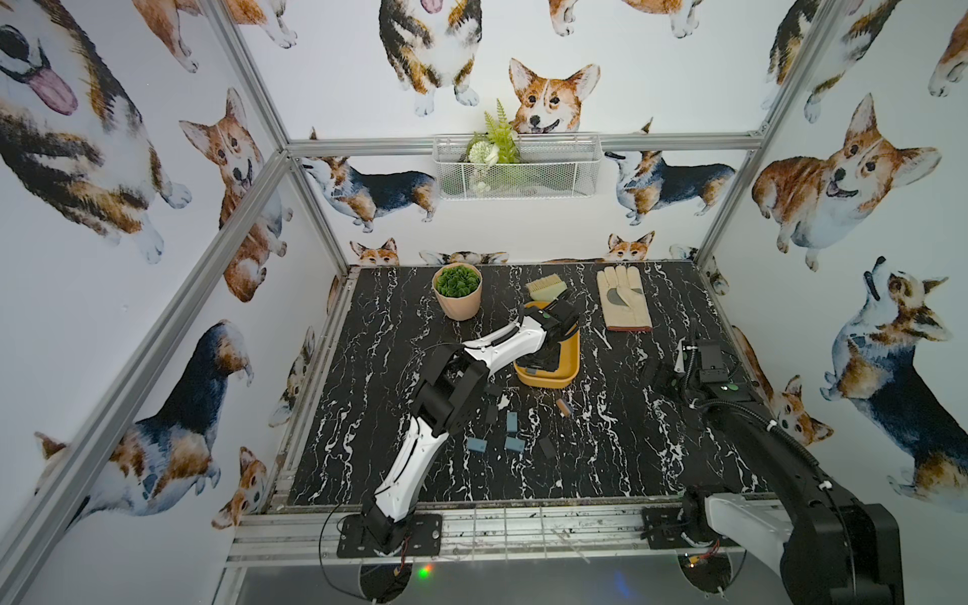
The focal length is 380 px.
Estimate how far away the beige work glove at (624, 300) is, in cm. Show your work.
Endpoints: (603, 304), (644, 296)
Physical size ≈ 12.9 cm
Size in pixels = √((644 - 603)² + (304 - 296)²) = 42 px
Distance from the camera = focal length · physical size / size in pixels = 380 · 12.9 / 42 = 116.7 cm
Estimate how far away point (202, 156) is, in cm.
69.7
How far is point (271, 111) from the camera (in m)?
0.862
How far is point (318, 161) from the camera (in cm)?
98.0
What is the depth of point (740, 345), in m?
1.098
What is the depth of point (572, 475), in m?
0.830
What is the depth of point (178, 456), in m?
0.624
